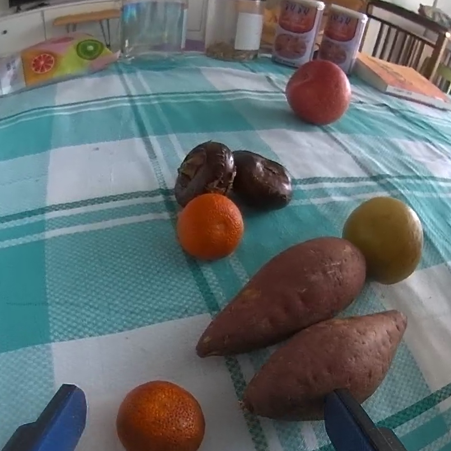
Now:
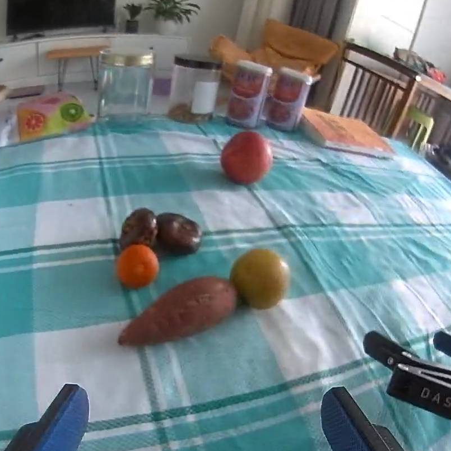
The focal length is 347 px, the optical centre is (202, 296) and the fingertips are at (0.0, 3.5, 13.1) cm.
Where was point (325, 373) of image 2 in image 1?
out of view
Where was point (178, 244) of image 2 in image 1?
[264, 193]
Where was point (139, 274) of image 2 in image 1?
[216, 238]
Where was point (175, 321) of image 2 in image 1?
[294, 308]
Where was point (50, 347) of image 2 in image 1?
[80, 366]
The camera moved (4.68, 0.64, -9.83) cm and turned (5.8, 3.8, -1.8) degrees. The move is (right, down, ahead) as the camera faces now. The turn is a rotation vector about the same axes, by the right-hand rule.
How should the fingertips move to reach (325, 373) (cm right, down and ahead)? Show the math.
Match in image 1: out of view, so can't triangulate
Depth ≈ 25.7 cm
Right of the camera ≈ 9.7 cm
Down from the camera ≈ 6.1 cm
Offset = (right, down, depth) - fingertips = (9.7, 6.1, 25.7) - (0.0, 3.5, 13.1) = (9.7, 2.6, 12.6) cm
Would the fingertips close on that exact spot? no
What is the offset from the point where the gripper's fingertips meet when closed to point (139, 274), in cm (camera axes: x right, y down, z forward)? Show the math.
Match in image 1: (216, 238)
Lens distortion: small
With the camera's turn undone = (216, 238) rotated by (-5.8, -3.8, 1.8) degrees = (194, 274)
Parallax in x = 194 - 139 = 55 px
Pixels from centre = 194 - 202 = -8 px
Depth = (focal length · move right - pixels from centre · move ahead) / parallax = (347 · 4.68 - (-8) · (-9.83)) / 55 = (1623.96 - 78.64) / 55 = 1545.32 / 55 = 28.1 cm
Right of the camera = (x - centre x) · depth / focal length = (139 - 202) · 28.1 / 347 = -5.1 cm
Down from the camera = (y - centre y) · depth / focal length = (274 - 296) · 28.1 / 347 = -1.8 cm
Offset = (right, down, depth) - fingertips = (-5.1, -1.8, 28.1) - (0.0, 3.5, 13.1) = (-5.1, -5.3, 15.0) cm
Would the fingertips close on that exact spot? no
